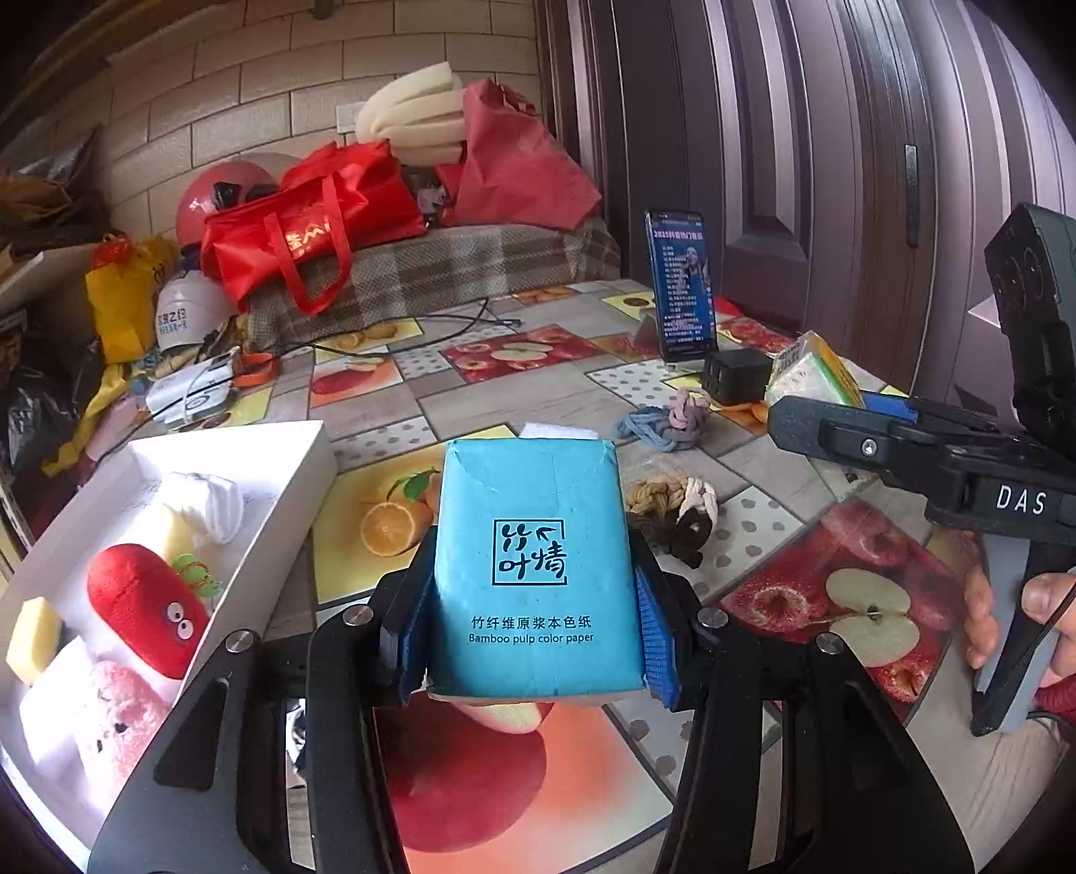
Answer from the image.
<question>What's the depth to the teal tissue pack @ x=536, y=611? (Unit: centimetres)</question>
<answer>8.9 centimetres</answer>
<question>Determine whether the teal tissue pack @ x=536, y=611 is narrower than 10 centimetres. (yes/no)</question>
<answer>yes</answer>
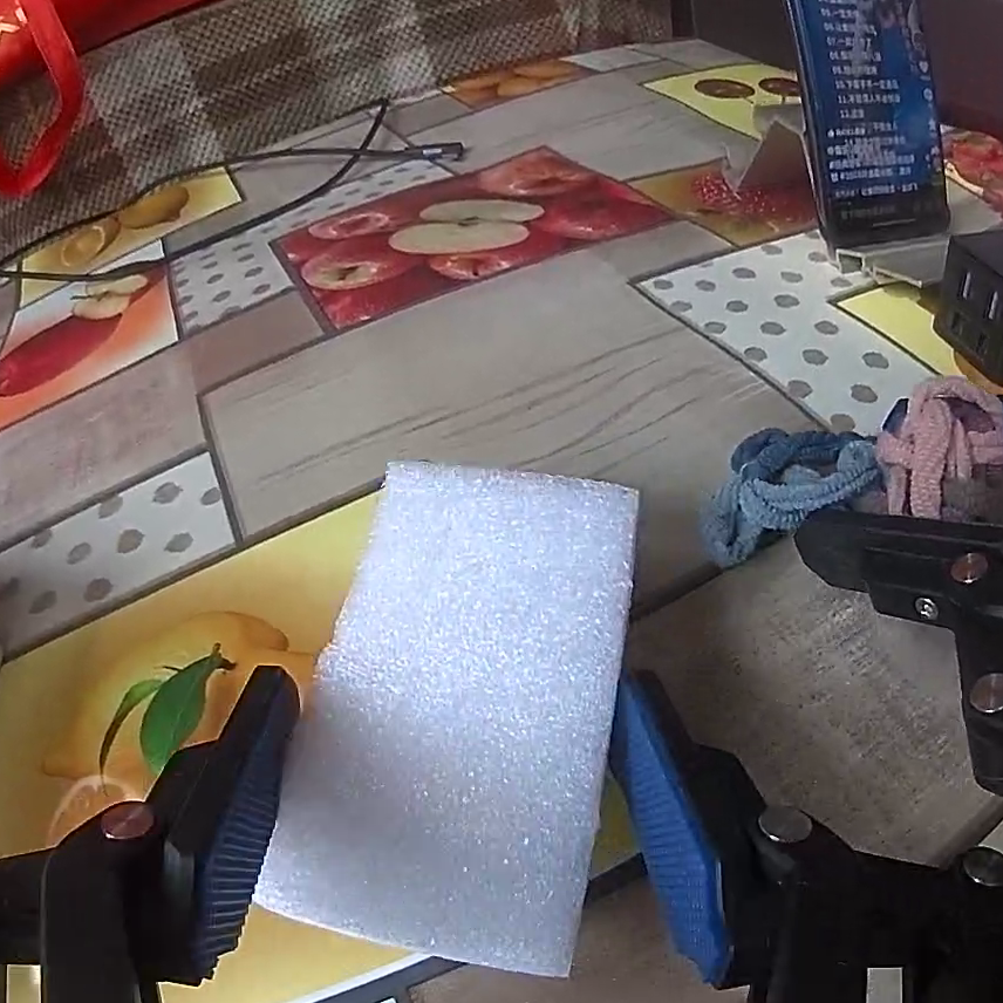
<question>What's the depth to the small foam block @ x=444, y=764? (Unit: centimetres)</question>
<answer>10.4 centimetres</answer>
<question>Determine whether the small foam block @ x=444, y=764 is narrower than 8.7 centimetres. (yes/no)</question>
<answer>yes</answer>
